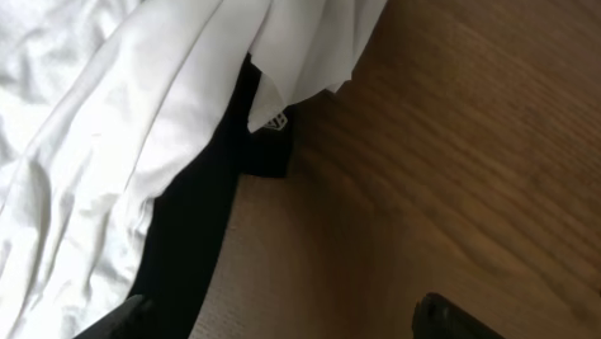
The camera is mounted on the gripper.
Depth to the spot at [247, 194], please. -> Roughly 0.251 meters
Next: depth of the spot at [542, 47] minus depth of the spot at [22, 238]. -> Roughly 0.096 meters
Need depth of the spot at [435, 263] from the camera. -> Roughly 0.272 meters
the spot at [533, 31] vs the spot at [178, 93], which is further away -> The spot at [533, 31]
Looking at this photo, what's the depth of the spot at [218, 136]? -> Roughly 0.231 meters
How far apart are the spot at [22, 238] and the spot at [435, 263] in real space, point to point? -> Roughly 0.239 meters
